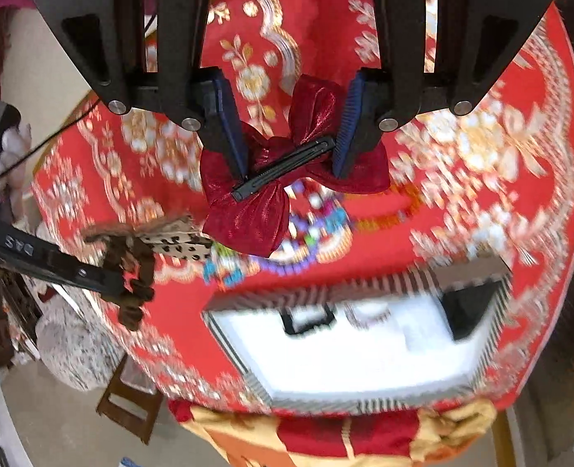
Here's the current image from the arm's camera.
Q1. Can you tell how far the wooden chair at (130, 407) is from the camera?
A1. approximately 790 millimeters

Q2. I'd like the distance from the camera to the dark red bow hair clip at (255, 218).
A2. approximately 131 millimeters

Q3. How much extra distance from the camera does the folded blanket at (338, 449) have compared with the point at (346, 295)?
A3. approximately 134 millimeters

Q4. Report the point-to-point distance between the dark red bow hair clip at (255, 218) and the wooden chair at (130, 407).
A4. approximately 1240 millimeters

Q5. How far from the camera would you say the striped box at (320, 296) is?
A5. approximately 235 millimeters

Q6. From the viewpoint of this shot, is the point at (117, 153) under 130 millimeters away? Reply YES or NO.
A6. NO

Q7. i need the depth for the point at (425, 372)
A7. approximately 285 millimeters

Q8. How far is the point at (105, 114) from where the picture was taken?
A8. approximately 226 millimeters

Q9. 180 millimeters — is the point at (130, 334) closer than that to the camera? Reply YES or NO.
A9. NO

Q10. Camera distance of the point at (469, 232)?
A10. approximately 194 millimeters

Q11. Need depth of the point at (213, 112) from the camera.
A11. approximately 70 millimeters

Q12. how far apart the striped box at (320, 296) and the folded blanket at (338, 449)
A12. approximately 388 millimeters

